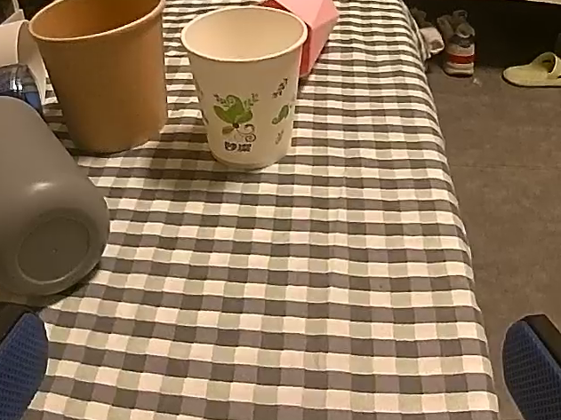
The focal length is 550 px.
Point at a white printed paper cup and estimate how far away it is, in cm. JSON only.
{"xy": [243, 83], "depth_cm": 28.8}
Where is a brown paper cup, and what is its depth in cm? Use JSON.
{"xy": [105, 67], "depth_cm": 31.0}
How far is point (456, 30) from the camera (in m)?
1.400
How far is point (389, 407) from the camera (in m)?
0.206
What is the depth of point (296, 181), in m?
0.323
